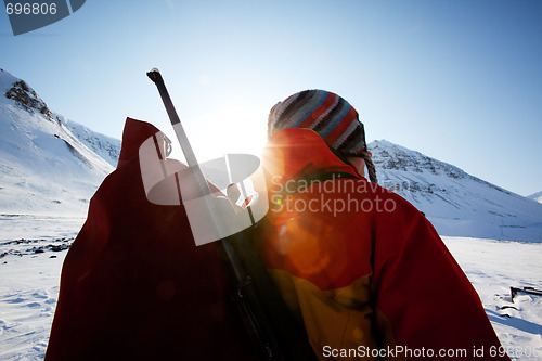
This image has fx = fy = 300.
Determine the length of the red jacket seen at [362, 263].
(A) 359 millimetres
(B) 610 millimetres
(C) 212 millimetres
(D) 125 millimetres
(B) 610 millimetres
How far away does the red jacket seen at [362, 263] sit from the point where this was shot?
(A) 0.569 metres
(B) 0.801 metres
(A) 0.569 metres
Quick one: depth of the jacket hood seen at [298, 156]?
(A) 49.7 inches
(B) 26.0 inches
(B) 26.0 inches
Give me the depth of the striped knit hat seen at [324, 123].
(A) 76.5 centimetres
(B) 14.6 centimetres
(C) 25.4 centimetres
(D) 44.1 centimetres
(A) 76.5 centimetres
